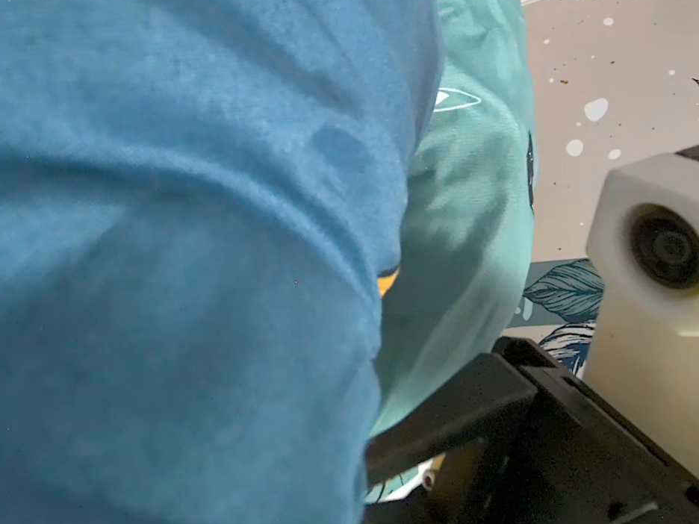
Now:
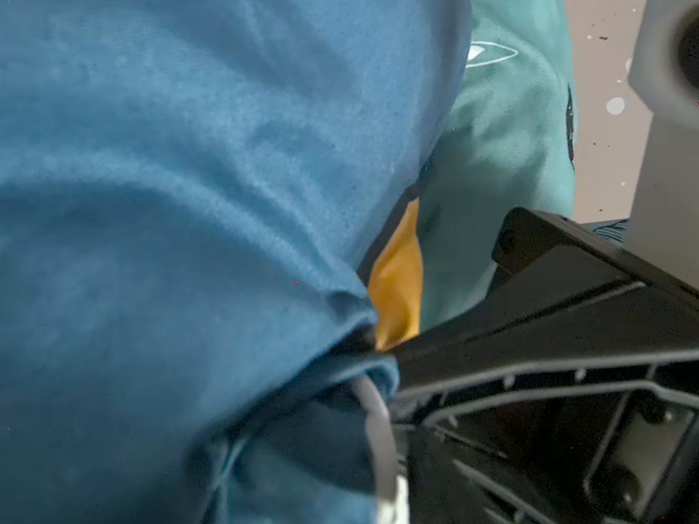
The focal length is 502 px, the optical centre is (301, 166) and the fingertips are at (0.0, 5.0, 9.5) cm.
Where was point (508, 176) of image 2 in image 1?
[469, 220]
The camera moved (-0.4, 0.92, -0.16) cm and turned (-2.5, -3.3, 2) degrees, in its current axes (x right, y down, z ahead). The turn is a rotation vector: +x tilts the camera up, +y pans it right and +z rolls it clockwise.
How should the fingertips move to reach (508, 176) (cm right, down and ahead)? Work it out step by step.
Same point in image 1: (469, 220)
Lens distortion: small, but non-square pixels can throw off triangulation
Depth ~ 31.8 cm
Right of the camera = (x - centre x) * depth / focal length = (508 - 301) * 31.8 / 502 = 13.1 cm
Down from the camera = (y - centre y) * depth / focal length = (176 - 166) * 31.8 / 502 = 0.6 cm
Offset = (right, down, depth) - fingertips = (13.1, 0.6, 31.8) - (0.0, 5.0, 9.5) = (13.1, -4.4, 22.3) cm
Between the fingers? no
